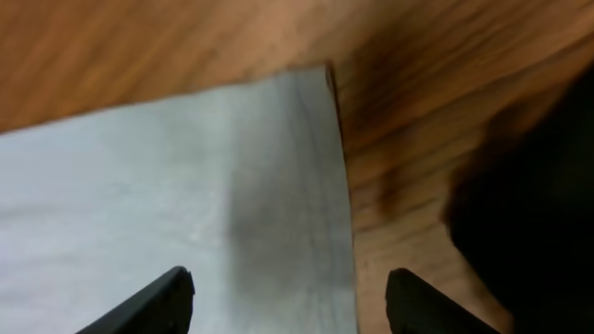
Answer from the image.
(1) Quick one: depth of pixel column 369, row 115? Give it in cm. Answer in JSON.
Solution: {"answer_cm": 10.6}
(2) how far is it pixel column 369, row 115 to pixel column 117, row 135
Give it in cm. Answer in JSON.
Solution: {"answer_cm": 9.8}
(3) Find which of pixel column 242, row 113 and pixel column 80, row 227 lies farther from the camera. Answer in JSON.
Solution: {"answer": "pixel column 80, row 227"}
(4) Pixel column 76, row 174 closer than 6cm to the lens? Answer in JSON.
Solution: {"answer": false}
(5) Looking at this photo, what's the depth of pixel column 282, row 259? Give it in cm. Answer in JSON.
Solution: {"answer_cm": 13.3}
(6) What's the range from the camera to pixel column 441, row 123? Give it in cm. Answer in JSON.
Solution: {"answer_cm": 10.3}
(7) Tell me the distance between the camera and pixel column 117, row 135. Give it in cm. Answer in JSON.
Solution: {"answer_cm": 12.5}
